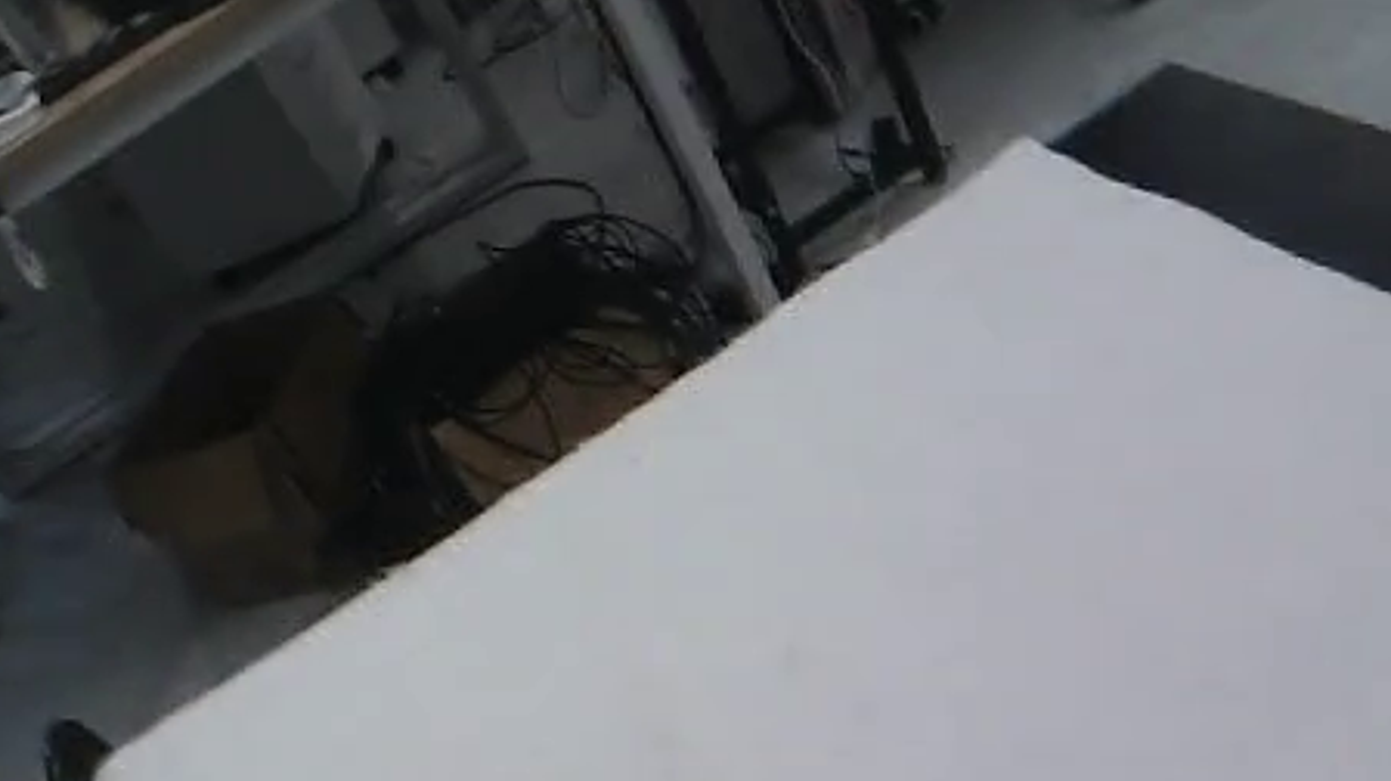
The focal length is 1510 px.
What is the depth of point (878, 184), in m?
2.026
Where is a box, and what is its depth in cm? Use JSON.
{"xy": [233, 472], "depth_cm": 188.2}
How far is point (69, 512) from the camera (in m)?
2.492
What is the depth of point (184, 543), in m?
1.989
